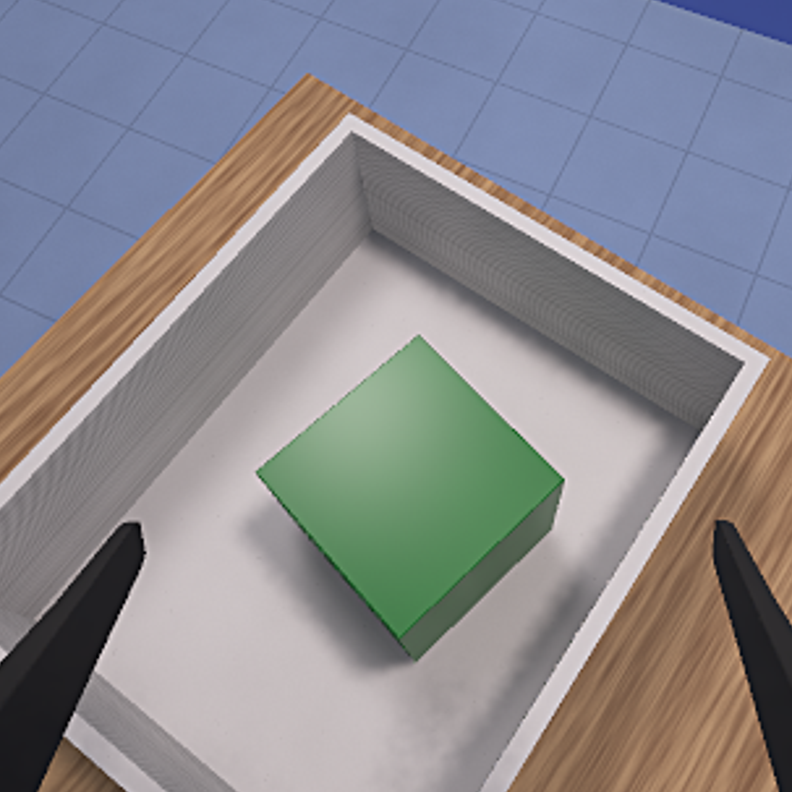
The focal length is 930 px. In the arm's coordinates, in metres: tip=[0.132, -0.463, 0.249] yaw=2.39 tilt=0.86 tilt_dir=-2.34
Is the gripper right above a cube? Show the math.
Cube: pixel (416, 495)
Going straight down, the gripper lands at: (459, 658)
Gap right in the image ≈ -0.010 m
Gap up in the image ≈ 0.033 m
Image right, in the arm's axes = (cos(yaw), sin(yaw)) = (cos(2.39), sin(2.39)) = (-0.731, 0.683)
Image up, in the arm's axes = (-sin(yaw), cos(yaw)) = (-0.683, -0.731)
Move = gap right · image right + gap up · image up = -0.010 · (-0.731, 0.683) + 0.033 · (-0.683, -0.731) = (-0.015, -0.031) m
Target = tip + move = (0.132, -0.463) + (-0.015, -0.031) = (0.117, -0.494) m
Distance to move = √((-0.015)² + (-0.031)²) = 0.034 m
Lined up (within 0.02 m)? 0.034 ≥ 0.02, so no
